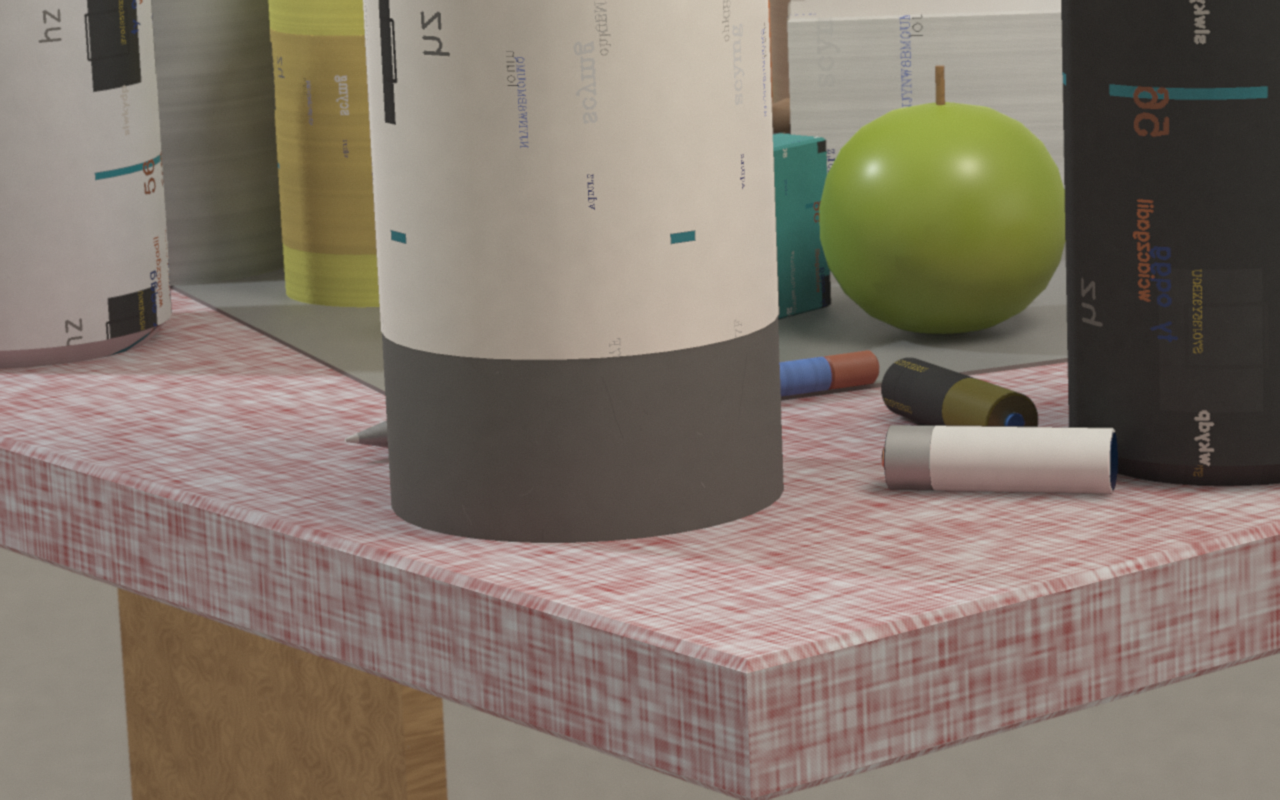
(1) Depth estimate for pixel <883, 343>, please. Give it in millimetres. Format: JSON
Solution: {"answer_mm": 1046}
(2) Depth estimate for the battery seen at <1001, 459>, please. Give it in millimetres. Format: JSON
Solution: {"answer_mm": 876}
(3) Depth estimate for pixel <31, 180>, please. Give it in millimetres. Format: JSON
Solution: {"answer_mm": 1051}
(4) Depth estimate for pixel <138, 672>, please. Give it in millimetres. Format: JSON
Solution: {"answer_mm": 2732}
(5) Depth estimate for pixel <152, 126>, please. Give it in millimetres. Format: JSON
Solution: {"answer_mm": 1079}
(6) Depth estimate for pixel <798, 624>, please. Give it in millimetres. Format: JSON
Solution: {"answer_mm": 783}
